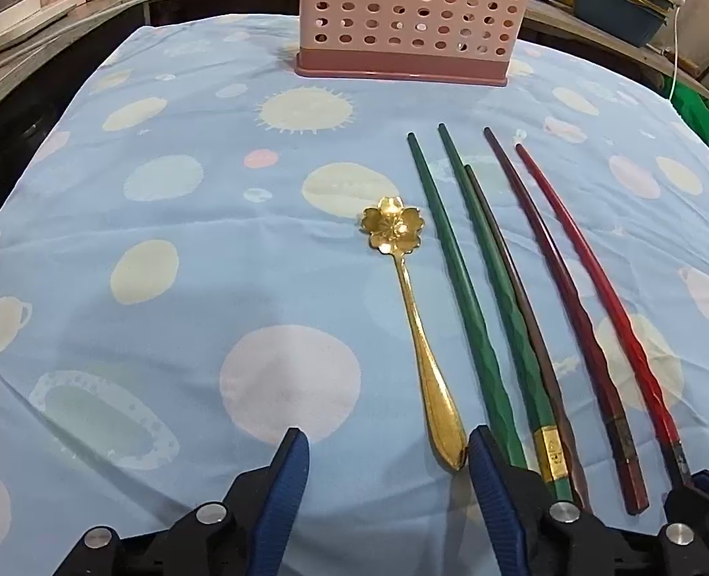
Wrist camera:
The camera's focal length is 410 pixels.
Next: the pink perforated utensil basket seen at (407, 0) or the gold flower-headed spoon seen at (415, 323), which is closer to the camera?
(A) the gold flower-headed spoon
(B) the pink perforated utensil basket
A

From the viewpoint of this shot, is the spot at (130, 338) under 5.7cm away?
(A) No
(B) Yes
A

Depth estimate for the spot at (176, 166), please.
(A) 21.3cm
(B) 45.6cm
A

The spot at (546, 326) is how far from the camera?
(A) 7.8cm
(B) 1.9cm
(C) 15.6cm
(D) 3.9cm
C

